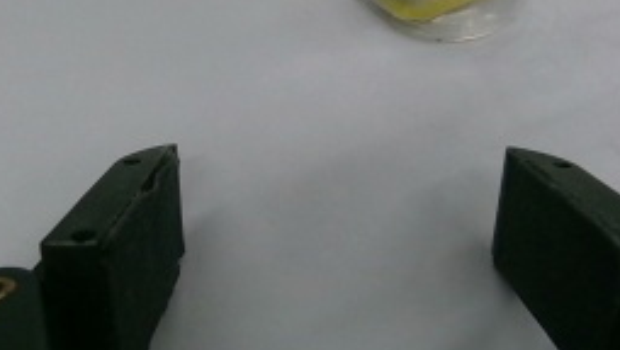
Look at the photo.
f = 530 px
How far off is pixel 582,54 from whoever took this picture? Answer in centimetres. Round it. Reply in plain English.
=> About 14 cm from the camera.
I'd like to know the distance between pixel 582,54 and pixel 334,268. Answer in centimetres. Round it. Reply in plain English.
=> roughly 9 cm
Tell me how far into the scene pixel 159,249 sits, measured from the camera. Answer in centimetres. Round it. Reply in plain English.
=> 8 cm or so.
